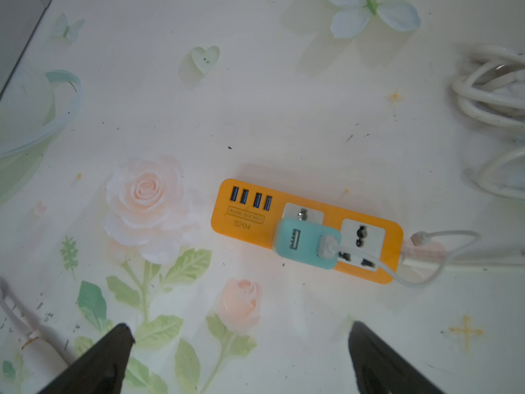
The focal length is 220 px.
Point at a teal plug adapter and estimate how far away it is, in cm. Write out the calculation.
Location: (305, 244)
Edge pixels: (302, 262), (312, 223)
Size in the image = sqrt((312 - 302)^2 + (262 - 223)^2) = 40 px
Physical size: about 2.5 cm
Depth = focal length * physical size / size in the image = 220 * 2.5 / 40 = 13.8 cm
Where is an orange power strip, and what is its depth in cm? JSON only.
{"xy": [246, 218], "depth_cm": 19.9}
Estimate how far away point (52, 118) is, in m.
0.275
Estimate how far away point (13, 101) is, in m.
0.286
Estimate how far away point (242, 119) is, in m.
0.243
